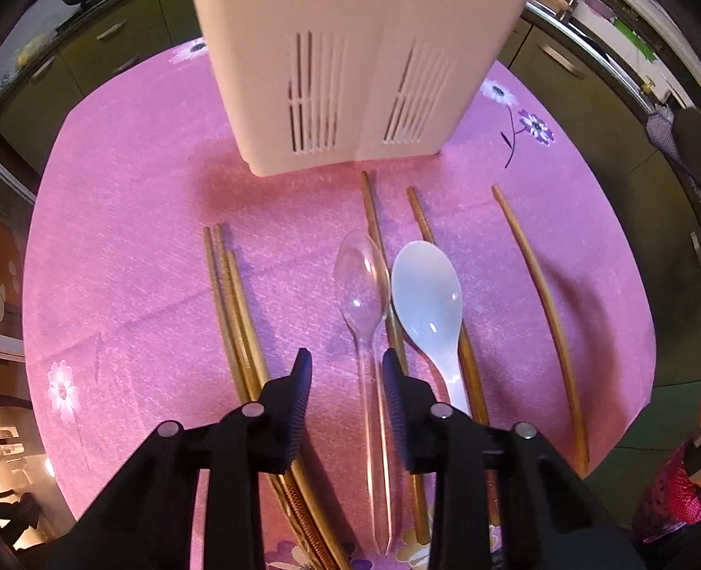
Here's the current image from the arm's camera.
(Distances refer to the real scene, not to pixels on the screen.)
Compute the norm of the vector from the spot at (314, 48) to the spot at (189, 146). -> About 13.3 cm.
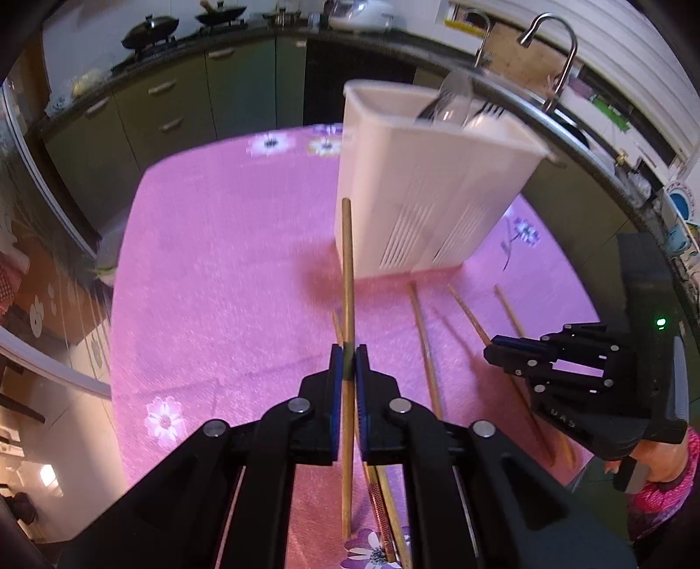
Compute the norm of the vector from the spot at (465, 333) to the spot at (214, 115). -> About 154.4 cm.
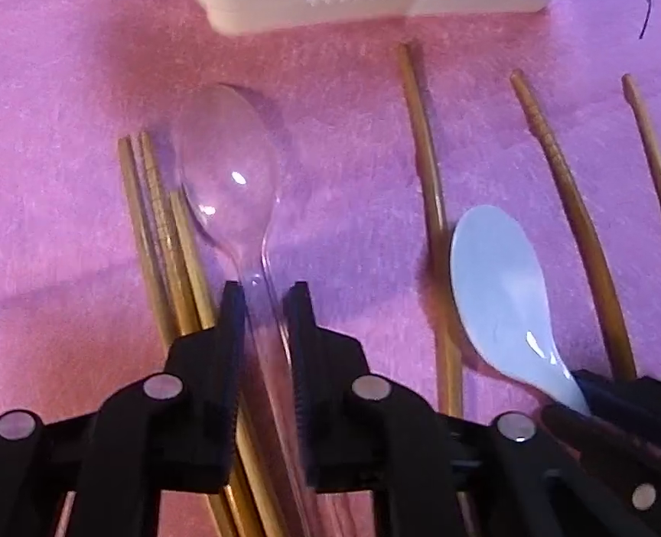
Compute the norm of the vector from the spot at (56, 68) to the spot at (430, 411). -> About 14.2 cm.
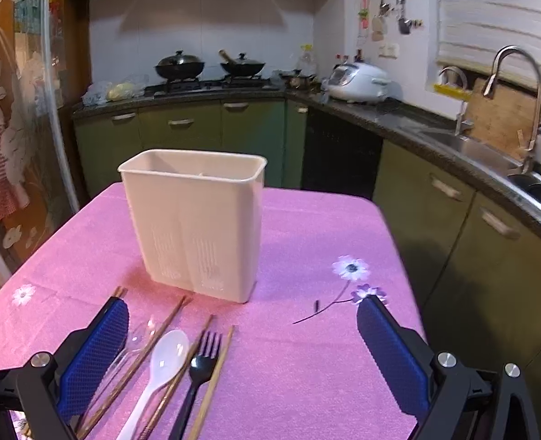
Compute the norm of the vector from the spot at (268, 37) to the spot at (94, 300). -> About 214.8 cm.
